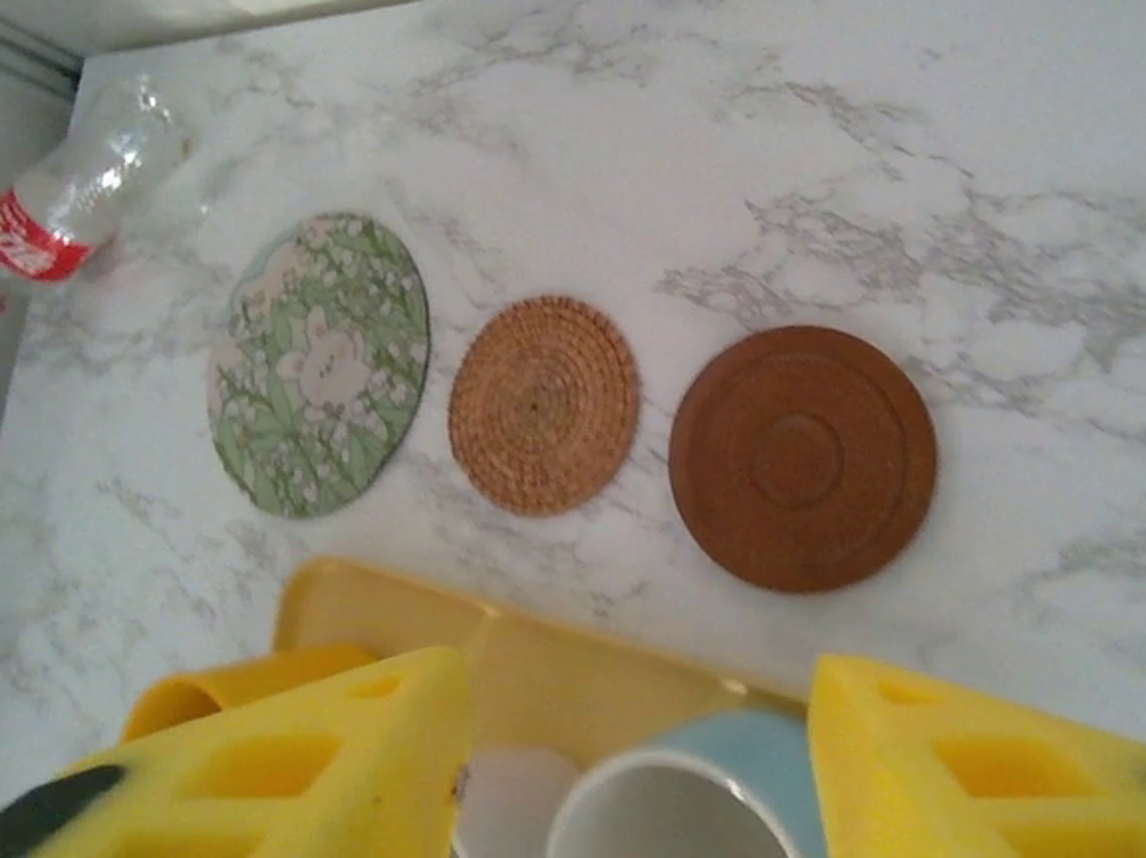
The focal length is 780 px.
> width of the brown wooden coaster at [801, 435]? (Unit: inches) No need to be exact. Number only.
4
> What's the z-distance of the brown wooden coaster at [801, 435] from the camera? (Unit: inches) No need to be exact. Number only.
13
